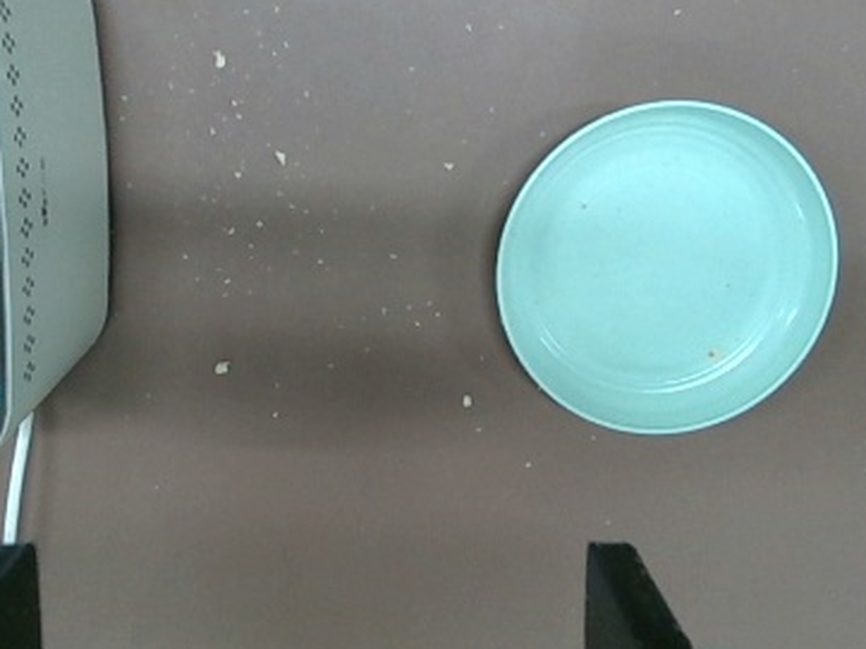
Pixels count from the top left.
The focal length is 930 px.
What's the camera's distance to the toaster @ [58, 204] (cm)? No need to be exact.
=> ~44 cm
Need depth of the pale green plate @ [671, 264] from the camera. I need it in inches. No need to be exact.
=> ~22 in
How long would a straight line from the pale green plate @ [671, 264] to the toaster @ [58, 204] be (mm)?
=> ~346 mm
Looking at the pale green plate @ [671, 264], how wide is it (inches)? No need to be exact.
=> ~8 in
